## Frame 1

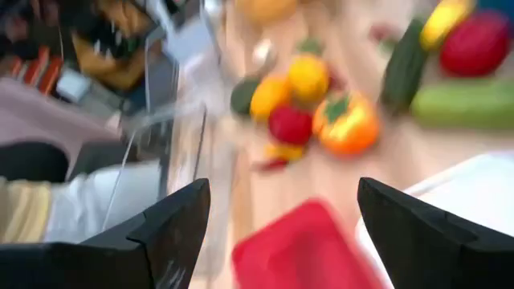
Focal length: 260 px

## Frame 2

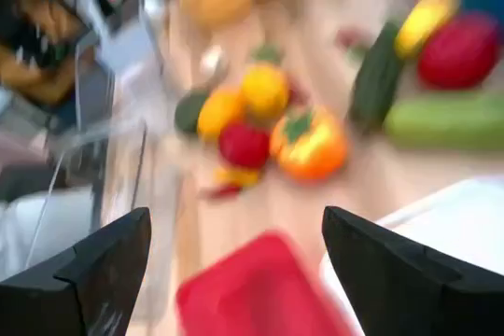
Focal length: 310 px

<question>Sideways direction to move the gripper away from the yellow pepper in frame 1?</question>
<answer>Left</answer>
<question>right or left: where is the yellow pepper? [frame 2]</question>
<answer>Right</answer>
